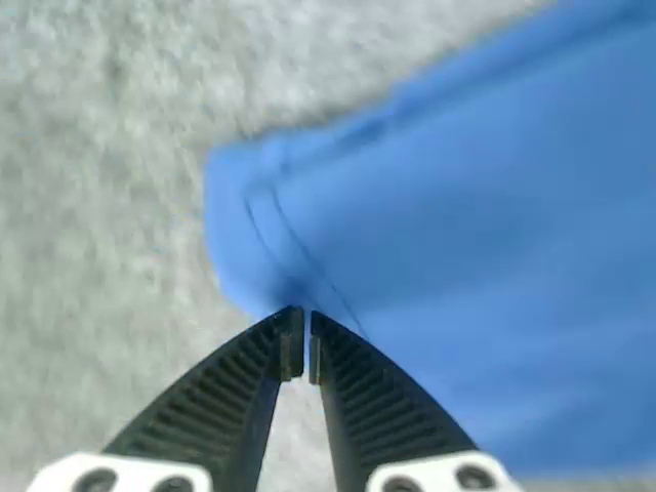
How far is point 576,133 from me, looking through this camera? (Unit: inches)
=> 5.3
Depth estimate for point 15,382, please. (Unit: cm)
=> 19.4
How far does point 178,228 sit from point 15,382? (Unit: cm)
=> 11.1
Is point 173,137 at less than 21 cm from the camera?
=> Yes
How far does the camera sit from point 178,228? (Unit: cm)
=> 15.5
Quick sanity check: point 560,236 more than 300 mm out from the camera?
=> No
